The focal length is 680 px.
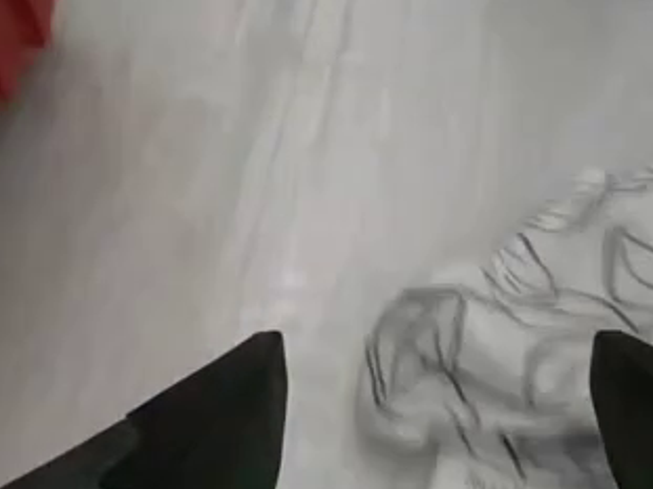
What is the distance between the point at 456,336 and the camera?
25.1 centimetres

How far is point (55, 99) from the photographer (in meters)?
0.32

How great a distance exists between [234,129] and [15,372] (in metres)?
0.13

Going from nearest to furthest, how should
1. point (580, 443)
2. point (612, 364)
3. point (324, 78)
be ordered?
1. point (612, 364)
2. point (580, 443)
3. point (324, 78)

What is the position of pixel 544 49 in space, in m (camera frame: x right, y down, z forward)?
(0.111, -0.099, 0.338)

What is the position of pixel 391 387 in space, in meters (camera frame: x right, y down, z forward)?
(0.024, 0.051, 0.241)

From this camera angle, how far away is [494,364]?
0.805 ft

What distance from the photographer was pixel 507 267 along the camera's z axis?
26.8 cm

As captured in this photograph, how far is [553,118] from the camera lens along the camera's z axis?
1.028ft

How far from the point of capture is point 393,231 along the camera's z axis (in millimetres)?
278

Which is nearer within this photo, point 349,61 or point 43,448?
point 43,448

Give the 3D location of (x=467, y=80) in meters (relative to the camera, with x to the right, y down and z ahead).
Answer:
(0.068, -0.079, 0.325)

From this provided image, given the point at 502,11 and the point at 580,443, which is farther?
the point at 502,11

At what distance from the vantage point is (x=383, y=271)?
268 millimetres

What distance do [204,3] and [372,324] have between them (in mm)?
196

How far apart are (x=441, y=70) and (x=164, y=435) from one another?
28.7cm

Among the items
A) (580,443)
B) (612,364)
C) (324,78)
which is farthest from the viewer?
(324,78)

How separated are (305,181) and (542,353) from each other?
0.12 meters

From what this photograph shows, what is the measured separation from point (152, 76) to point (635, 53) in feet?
0.79

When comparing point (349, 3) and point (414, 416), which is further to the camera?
point (349, 3)

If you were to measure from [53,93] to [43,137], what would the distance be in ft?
0.09

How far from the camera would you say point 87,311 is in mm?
258

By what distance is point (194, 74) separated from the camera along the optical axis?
1.063ft
